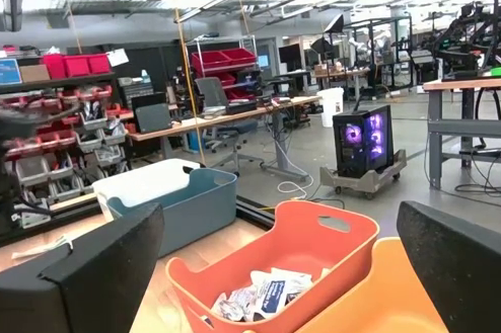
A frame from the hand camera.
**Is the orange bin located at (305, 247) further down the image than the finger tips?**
yes

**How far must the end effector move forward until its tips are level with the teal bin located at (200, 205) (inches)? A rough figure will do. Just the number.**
14

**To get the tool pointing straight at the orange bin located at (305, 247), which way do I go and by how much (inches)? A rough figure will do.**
right: 3, down: 8

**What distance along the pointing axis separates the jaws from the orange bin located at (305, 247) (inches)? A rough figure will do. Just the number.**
11

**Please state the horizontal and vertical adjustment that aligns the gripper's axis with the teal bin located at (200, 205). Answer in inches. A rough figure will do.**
left: 3, down: 8

